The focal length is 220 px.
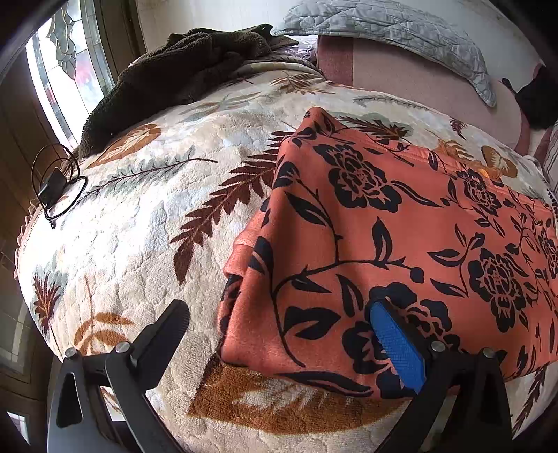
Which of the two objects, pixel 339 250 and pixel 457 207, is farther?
pixel 457 207

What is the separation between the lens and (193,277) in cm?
13.3

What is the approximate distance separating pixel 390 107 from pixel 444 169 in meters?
0.233

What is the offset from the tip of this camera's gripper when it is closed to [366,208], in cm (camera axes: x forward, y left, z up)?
(0.4, -6.0, 5.6)

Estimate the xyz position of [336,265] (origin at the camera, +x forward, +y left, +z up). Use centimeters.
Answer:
(10.9, -3.1, -1.4)

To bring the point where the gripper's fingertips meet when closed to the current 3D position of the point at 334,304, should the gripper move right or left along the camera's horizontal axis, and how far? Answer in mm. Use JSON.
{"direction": "right", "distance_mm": 27}

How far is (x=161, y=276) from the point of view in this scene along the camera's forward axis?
0.133m

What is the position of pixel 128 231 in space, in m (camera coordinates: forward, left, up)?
(0.157, 0.133, 0.007)

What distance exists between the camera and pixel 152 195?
0.181 m

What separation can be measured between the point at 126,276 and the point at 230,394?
113 mm

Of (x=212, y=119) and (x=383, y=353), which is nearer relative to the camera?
(x=383, y=353)

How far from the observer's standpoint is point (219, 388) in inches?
3.77

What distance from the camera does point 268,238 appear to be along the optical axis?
10.4cm

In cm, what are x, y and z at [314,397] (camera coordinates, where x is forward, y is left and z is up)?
(9.0, -1.9, -8.5)

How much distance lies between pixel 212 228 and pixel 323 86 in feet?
1.352

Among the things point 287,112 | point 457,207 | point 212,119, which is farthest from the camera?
point 287,112

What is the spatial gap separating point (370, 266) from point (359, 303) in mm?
24

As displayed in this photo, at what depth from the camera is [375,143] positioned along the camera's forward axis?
19.1 cm

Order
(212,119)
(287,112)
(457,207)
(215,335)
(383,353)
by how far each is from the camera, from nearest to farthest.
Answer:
(383,353) < (215,335) < (457,207) < (212,119) < (287,112)

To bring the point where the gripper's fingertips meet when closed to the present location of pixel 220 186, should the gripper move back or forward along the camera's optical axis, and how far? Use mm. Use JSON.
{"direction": "forward", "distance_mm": 49}

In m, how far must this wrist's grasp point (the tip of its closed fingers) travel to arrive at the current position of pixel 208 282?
0.045

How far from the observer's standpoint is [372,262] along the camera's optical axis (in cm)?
11.4

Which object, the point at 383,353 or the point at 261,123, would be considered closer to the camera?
the point at 383,353

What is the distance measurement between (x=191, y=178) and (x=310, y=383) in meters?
0.191

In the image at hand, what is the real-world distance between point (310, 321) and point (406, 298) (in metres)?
0.058

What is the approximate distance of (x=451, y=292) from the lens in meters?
0.096

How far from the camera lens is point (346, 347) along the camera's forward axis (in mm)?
84
